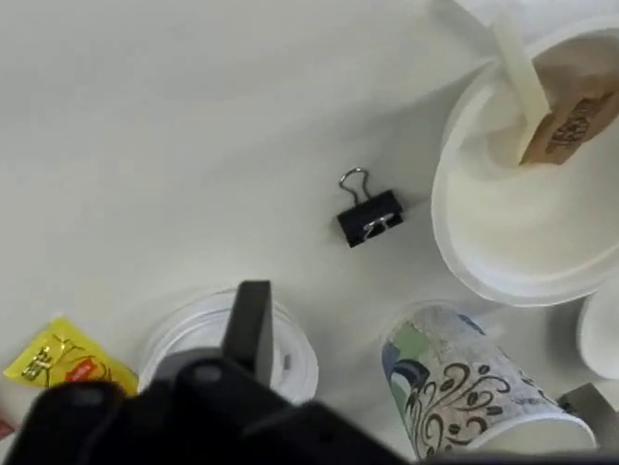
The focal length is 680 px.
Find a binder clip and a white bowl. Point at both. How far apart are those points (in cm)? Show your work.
Binder clip: at (373, 216), depth ~ 35.0 cm
White bowl: at (541, 226), depth ~ 37.7 cm
Difference in the image plane ~ 9.5 cm
Depth difference = 37.7 - 35.0 = 2.7 cm
Straight-line distance = sqrt(difference in the image plane**2 + depth difference**2) = sqrt(9.5**2 + 2.7**2) = 9.9 cm
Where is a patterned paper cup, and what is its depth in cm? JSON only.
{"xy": [471, 406], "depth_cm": 31.5}
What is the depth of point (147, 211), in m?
0.328
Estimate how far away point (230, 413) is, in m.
0.103
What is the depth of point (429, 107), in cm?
34.6
